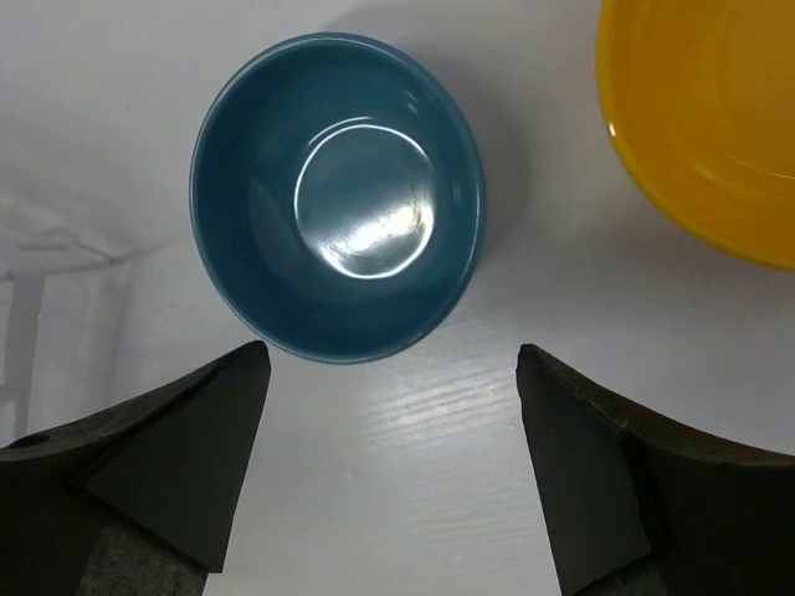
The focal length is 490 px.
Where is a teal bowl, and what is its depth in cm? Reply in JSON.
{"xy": [338, 185], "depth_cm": 20.5}
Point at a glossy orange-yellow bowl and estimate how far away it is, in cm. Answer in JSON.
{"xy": [697, 73], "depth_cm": 14.8}
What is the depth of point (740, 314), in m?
0.18
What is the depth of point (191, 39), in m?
0.22
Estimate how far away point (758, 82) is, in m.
0.15
